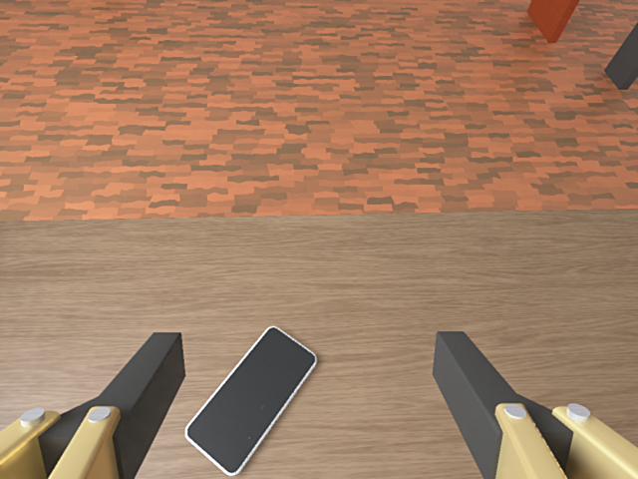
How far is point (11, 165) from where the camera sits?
5.259 feet

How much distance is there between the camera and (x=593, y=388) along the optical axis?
490mm

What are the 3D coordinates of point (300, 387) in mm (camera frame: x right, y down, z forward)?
(-22, 177, 475)

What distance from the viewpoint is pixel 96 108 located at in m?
1.820

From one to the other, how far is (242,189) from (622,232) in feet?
4.108

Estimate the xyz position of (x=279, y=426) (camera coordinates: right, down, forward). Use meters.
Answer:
(-0.045, 0.211, 0.450)

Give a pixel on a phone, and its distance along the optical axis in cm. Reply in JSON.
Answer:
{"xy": [250, 400], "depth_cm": 45.6}

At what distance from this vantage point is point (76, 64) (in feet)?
6.562

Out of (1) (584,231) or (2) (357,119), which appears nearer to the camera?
(1) (584,231)

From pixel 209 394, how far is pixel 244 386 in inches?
1.66

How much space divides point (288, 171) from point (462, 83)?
109.1 centimetres

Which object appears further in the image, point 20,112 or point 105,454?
point 20,112

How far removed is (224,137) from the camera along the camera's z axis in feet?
5.745

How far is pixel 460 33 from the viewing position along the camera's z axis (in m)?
2.339

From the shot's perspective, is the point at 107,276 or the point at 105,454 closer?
the point at 105,454

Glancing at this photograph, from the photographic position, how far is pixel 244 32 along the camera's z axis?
223.9cm

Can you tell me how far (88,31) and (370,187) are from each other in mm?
1819

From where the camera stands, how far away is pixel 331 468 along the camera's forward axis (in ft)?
1.407
